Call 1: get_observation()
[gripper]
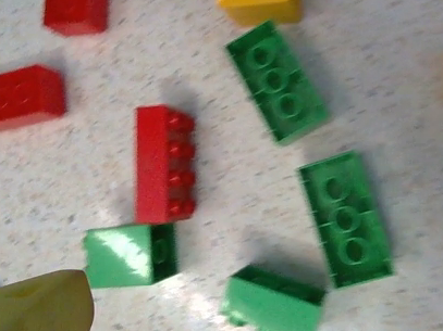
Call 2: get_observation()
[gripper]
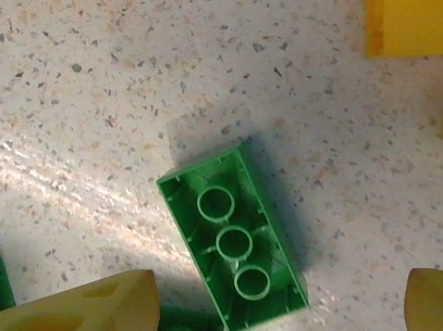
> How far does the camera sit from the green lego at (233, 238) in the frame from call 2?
6 inches.
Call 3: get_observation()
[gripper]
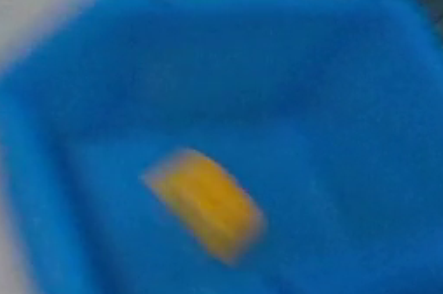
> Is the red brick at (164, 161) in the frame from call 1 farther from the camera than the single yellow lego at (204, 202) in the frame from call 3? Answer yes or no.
No.
